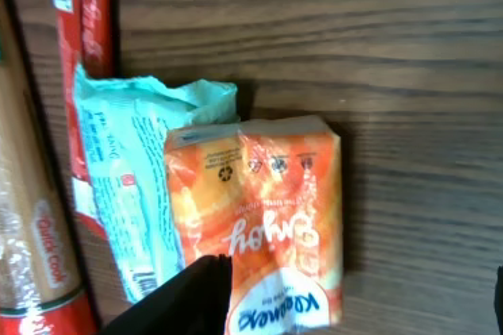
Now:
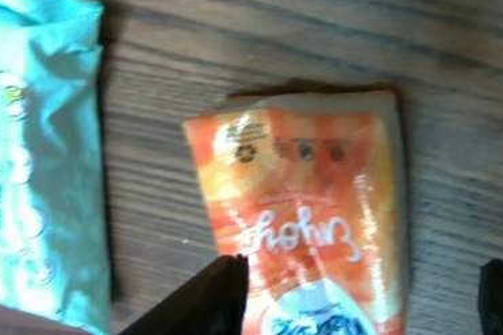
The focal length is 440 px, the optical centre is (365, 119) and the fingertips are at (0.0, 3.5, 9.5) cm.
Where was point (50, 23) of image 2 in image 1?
[204, 105]
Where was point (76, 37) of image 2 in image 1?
[222, 111]
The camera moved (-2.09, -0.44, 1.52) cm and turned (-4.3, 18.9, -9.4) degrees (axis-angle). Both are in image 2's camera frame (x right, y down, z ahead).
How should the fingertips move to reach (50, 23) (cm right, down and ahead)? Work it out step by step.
Match in image 1: (204, 105)
Lens distortion: small
With the camera's turn undone = (204, 105) rotated by (4.3, -18.9, 9.4) degrees = (16, 20)
Shift in x = 16 − 50 = -34 px
Pixels from centre = 16 − 365 = -349 px
Depth = (focal length × move right − pixels from centre × move ahead) ÷ shift = (440 × (-2.09) − (-349) × 1.52) ÷ (-34) = (-919.6 − (-530.48)) ÷ (-34) = -389.12 ÷ (-34) = 11.4 cm
Right of the camera = (x − centre x) × depth ÷ focal length = (50 − 365) × 11.4 ÷ 440 = -8.2 cm
Down from the camera = (y − centre y) × depth ÷ focal length = (23 − 119) × 11.4 ÷ 440 = -2.5 cm
From the fingertips = (right, down, depth) − fingertips = (-8.2, -2.5, 11.4) − (0.0, 3.5, 9.5) = (-8.2, -6.0, 1.9) cm
Is that point where the fingertips would close? no
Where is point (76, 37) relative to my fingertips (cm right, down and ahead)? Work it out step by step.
Match in image 1: (222, 111)
Lens distortion: small
With the camera's turn undone = (222, 111) rotated by (4.3, -18.9, 9.4) degrees = (41, 32)
Shift in x = 41 − 76 = -35 px
Pixels from centre = 41 − 365 = -324 px
Depth = (focal length × move right − pixels from centre × move ahead) ÷ shift = (440 × (-2.09) − (-324) × 1.52) ÷ (-35) = (-919.6 − (-492.48)) ÷ (-35) = -427.12 ÷ (-35) = 12.2 cm
Right of the camera = (x − centre x) × depth ÷ focal length = (76 − 365) × 12.2 ÷ 440 = -8.0 cm
Down from the camera = (y − centre y) × depth ÷ focal length = (37 − 119) × 12.2 ÷ 440 = -2.3 cm
From the fingertips = (right, down, depth) − fingertips = (-8.0, -2.3, 12.2) − (0.0, 3.5, 9.5) = (-8.0, -5.8, 2.7) cm
Is that point where the fingertips would close? no
